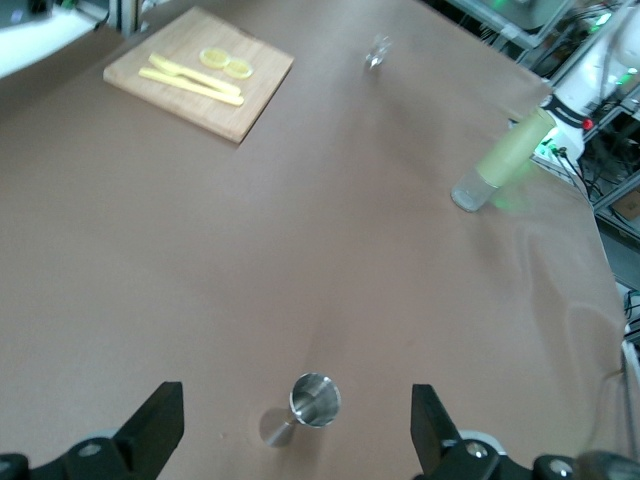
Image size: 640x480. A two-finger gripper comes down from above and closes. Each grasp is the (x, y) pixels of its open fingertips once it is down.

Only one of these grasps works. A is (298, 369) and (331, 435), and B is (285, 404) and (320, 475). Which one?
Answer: A

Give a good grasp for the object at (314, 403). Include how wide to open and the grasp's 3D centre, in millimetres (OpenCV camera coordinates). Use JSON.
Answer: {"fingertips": [[290, 373], [329, 437]], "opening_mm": 74, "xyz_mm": [-15, 167, 401]}

